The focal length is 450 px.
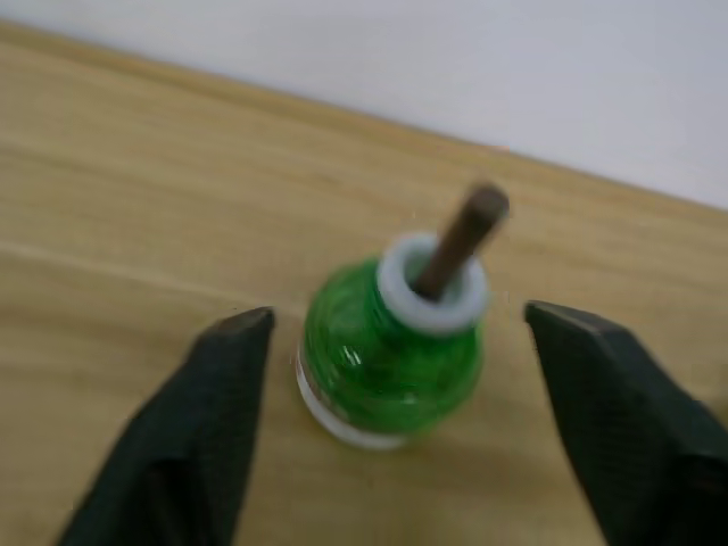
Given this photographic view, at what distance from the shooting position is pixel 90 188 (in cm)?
14.4

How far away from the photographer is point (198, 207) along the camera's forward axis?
15.0 cm

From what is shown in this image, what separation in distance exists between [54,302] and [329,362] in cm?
8.3

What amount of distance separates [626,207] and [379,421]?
17.9 centimetres

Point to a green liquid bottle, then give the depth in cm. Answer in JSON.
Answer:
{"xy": [393, 347], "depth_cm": 8.4}

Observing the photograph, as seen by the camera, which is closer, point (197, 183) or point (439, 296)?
point (439, 296)

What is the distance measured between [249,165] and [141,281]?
62 millimetres

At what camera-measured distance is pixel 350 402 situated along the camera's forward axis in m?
0.10

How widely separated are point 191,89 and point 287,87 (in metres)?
0.04

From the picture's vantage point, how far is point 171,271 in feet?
0.44

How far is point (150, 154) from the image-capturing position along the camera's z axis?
159 millimetres

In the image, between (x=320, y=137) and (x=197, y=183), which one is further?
(x=320, y=137)

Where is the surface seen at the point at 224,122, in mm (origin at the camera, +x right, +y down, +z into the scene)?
(-57, -62, 178)

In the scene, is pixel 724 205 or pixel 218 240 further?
pixel 724 205

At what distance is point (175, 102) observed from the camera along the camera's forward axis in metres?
0.18

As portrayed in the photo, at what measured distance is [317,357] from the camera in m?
0.09

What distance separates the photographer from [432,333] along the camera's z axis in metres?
0.08

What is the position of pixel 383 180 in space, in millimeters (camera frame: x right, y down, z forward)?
(7, -39, 181)
